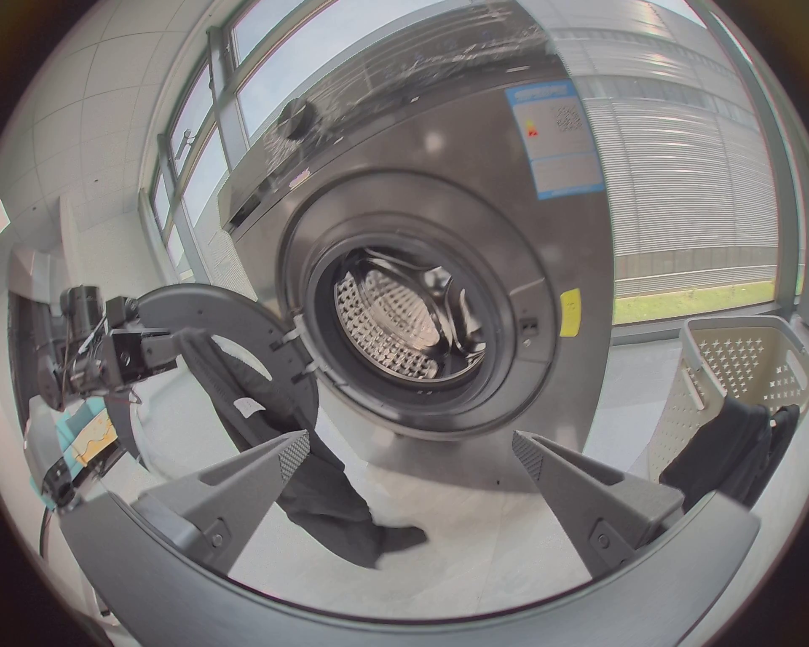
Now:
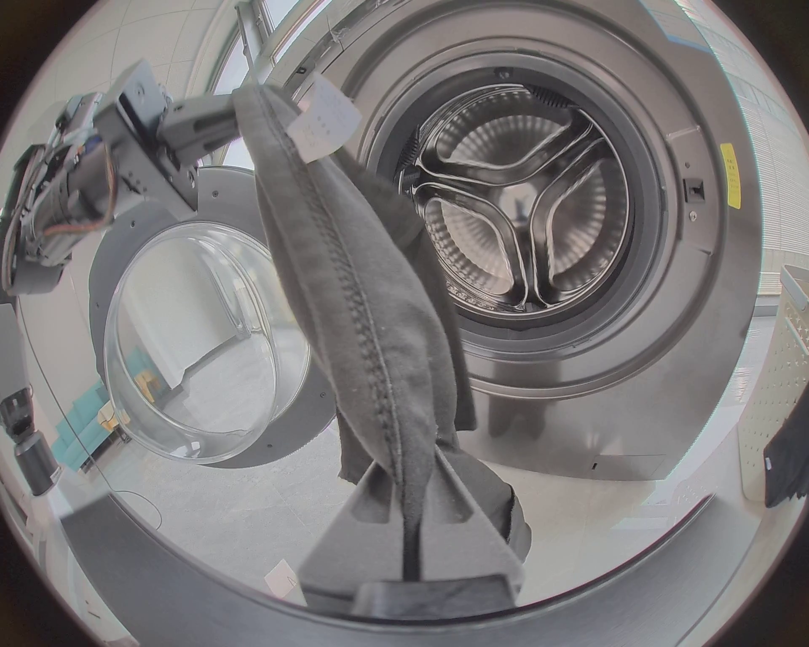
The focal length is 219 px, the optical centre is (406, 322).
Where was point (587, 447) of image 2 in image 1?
[490, 470]
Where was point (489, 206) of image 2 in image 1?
[414, 283]
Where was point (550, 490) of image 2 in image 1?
[474, 500]
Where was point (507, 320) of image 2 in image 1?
[419, 385]
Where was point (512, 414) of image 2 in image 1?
[429, 448]
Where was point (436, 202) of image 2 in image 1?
[374, 273]
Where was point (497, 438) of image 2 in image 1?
[426, 463]
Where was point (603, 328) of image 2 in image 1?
[469, 402]
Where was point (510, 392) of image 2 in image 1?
[423, 435]
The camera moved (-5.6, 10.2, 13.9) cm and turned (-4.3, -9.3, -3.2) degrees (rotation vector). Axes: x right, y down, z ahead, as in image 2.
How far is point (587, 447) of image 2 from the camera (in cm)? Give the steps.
Same point in image 1: (490, 470)
Lens distortion: too large to triangulate
Depth ~ 25.0 cm
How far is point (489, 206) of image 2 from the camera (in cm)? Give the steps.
Same point in image 1: (414, 283)
Lens distortion: too large to triangulate
Depth ~ 41.9 cm
